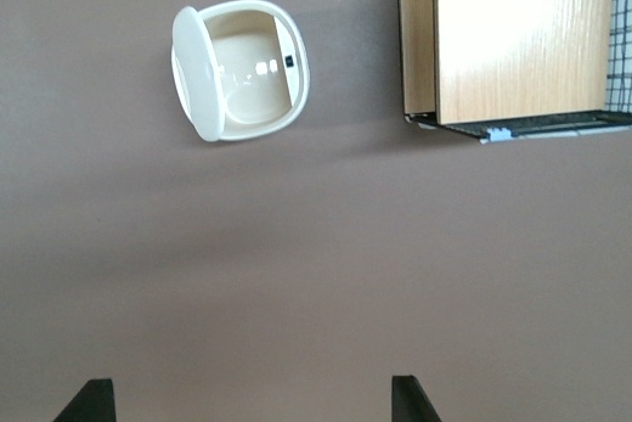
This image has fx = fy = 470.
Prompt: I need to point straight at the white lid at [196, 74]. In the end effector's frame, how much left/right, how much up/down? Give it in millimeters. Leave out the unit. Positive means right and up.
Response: -78, 144

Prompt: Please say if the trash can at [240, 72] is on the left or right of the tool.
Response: left

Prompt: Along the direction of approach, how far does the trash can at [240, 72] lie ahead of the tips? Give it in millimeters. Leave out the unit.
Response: 413

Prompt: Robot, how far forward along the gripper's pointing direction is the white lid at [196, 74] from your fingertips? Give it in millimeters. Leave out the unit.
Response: 306

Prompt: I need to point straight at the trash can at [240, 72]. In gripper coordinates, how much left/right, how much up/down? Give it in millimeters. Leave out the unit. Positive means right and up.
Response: -47, 163

